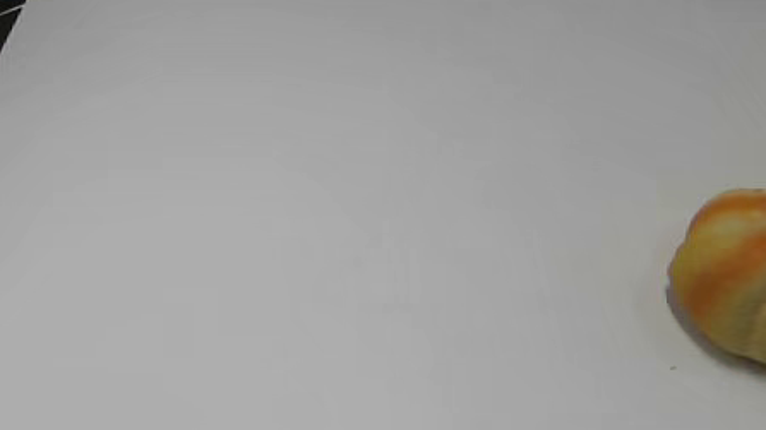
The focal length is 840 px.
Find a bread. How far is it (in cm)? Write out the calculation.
Pixel: (758, 280)
Edge pixels: (744, 189), (744, 358)
Size in the image = 358 − 189 = 169 px
True size ≈ 7.0 cm
Distance = focal length × true size ÷ size in the image = 840 × 7.0 ÷ 169 = 34.8 cm
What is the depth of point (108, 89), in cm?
55.2
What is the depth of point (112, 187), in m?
0.49
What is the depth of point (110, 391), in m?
0.39
